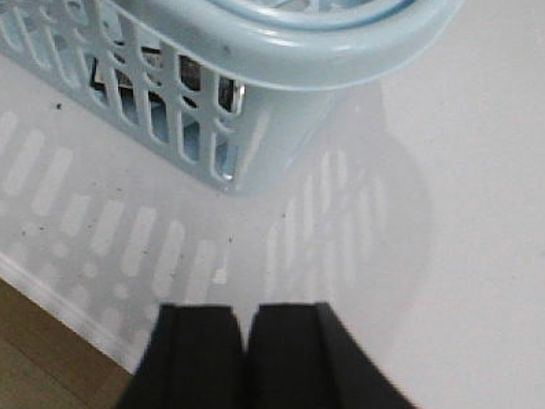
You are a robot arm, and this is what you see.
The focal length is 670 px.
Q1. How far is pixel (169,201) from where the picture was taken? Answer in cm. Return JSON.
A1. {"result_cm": 37.0}

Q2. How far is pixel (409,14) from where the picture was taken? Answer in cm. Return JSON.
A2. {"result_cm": 20.6}

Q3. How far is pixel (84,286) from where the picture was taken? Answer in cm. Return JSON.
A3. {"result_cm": 34.5}

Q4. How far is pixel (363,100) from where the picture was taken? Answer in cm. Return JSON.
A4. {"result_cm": 41.6}

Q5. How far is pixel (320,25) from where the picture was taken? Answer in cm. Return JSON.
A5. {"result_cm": 19.8}

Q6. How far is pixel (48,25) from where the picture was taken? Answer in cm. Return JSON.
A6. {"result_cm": 31.0}

